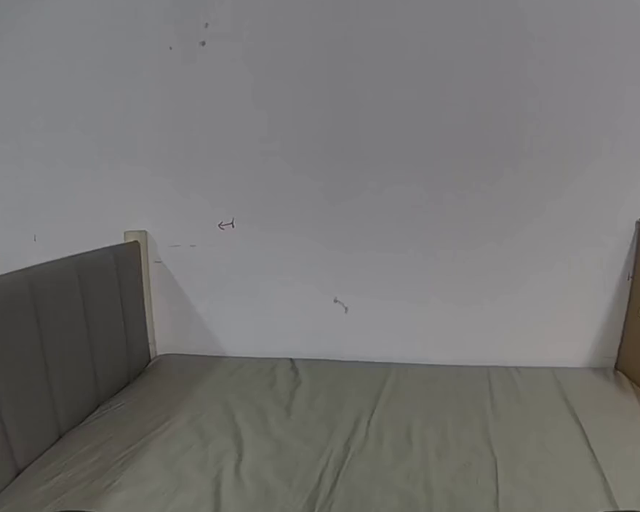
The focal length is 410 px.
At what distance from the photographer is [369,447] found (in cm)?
71.7

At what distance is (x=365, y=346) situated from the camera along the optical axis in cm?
117.5

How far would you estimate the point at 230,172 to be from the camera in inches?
45.10

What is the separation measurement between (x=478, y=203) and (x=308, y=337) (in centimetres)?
62.0

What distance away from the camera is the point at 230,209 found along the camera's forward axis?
116.0 centimetres

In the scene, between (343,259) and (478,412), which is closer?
(478,412)

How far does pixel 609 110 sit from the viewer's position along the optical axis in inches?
39.56

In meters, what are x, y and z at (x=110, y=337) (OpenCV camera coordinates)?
(-0.528, 0.186, 0.942)

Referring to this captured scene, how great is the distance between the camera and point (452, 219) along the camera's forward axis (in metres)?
1.105

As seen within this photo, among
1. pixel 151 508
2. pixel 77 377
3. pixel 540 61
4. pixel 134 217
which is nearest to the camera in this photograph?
pixel 151 508

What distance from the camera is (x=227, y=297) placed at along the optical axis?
119.4 cm

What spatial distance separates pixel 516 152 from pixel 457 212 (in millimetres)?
247

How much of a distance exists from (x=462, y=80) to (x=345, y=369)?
86.7cm

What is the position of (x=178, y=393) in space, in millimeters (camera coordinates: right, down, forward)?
(-351, 327, 937)

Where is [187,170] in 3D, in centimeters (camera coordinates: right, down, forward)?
(-38.2, -25.4, 115.6)

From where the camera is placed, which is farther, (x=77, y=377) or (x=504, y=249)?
(x=504, y=249)

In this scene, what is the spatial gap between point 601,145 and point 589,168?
0.088 metres

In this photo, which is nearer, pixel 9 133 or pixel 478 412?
pixel 478 412

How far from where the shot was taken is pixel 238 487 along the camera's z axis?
59.2 centimetres

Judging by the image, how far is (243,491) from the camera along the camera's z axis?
58.4 centimetres

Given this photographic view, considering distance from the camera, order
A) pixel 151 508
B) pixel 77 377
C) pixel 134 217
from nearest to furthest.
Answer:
1. pixel 151 508
2. pixel 77 377
3. pixel 134 217

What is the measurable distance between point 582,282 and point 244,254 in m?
1.014

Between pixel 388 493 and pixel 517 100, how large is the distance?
3.434ft
